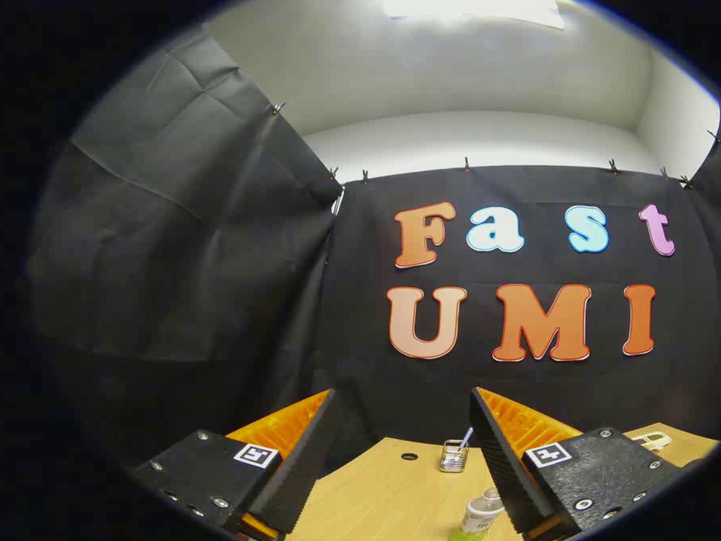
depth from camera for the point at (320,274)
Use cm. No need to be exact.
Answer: 113
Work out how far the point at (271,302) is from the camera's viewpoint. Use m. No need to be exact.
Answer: 0.87
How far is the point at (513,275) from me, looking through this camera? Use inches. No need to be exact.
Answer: 31
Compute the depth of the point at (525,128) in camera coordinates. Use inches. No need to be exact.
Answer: 59
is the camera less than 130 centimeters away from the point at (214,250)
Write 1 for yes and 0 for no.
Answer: 1
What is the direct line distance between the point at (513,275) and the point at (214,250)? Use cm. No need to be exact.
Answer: 96
